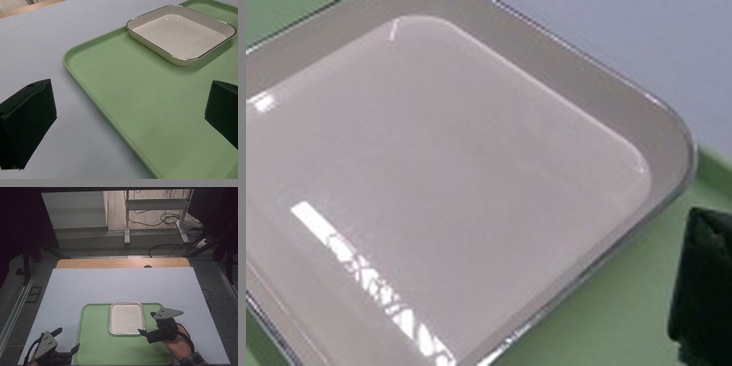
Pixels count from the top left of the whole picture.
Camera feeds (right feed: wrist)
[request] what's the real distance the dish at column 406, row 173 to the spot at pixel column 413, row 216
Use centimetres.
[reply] Approx. 1.9 cm.
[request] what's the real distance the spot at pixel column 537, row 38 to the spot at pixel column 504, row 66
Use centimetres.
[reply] Approx. 1.7 cm.
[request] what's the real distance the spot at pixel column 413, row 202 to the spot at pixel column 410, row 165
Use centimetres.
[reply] Approx. 1.7 cm.
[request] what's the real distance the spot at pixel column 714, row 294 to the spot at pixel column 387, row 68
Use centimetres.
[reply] Approx. 18.5 cm.
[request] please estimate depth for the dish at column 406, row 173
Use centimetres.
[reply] Approx. 21.3 cm.
